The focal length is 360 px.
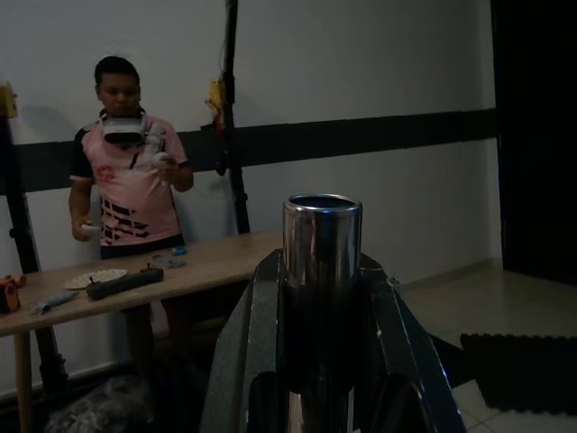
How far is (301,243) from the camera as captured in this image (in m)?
0.076

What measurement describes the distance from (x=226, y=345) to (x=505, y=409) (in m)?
1.392

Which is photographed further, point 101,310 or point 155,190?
point 155,190

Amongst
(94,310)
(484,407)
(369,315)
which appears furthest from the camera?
(484,407)

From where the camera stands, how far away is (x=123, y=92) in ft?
3.859

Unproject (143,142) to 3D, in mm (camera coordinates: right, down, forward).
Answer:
(-512, -265, 1284)

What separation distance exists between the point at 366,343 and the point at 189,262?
105.4cm

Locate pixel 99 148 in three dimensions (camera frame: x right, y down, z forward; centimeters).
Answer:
(-64.9, -23.8, 124.1)

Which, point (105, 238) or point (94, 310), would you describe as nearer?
point (94, 310)

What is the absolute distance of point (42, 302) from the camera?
79.9 cm

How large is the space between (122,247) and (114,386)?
1.615ft

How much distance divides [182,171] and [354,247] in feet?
4.338

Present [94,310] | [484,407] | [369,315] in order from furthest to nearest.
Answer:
[484,407], [94,310], [369,315]

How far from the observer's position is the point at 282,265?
8.3cm

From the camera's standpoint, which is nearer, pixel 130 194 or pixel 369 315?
pixel 369 315

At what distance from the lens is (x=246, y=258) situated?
1043 mm

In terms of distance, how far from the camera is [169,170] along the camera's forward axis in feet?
4.075

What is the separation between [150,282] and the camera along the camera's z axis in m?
0.897

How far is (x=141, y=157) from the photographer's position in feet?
4.189

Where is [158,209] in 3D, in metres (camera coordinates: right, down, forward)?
(-0.470, -0.026, 1.314)

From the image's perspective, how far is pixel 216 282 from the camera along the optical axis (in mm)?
878

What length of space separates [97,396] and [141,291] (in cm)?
66.7
